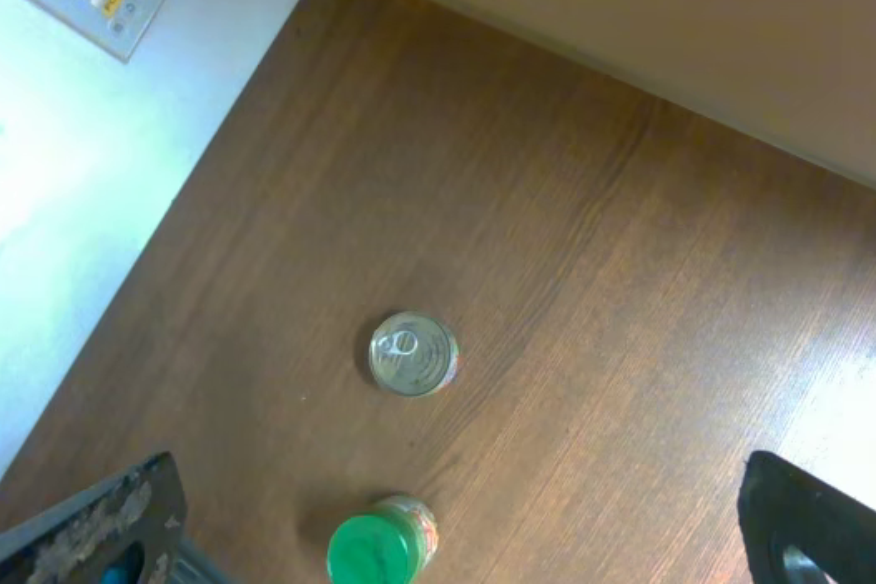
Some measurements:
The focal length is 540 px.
- Would lining up on the green-lidded jar at pixel (x=383, y=543) mean heading right? (yes/no)
- No.
- how far up or down should you move the gripper, in its own frame, to line up on the green-lidded jar at pixel (x=383, y=543) in cm?
- Down 27.0 cm.
- For the can at pixel (x=413, y=353), what's the left/right correction for the gripper in cm?
- Left 4.8 cm.
- What forward advance puts the fingertips level with the green-lidded jar at pixel (x=383, y=543) in cm?
- 21.1 cm.
- Advance the TCP 24 cm along its approach direction: would it remain short of the can at pixel (x=413, y=353)? (yes/no)
- Yes.
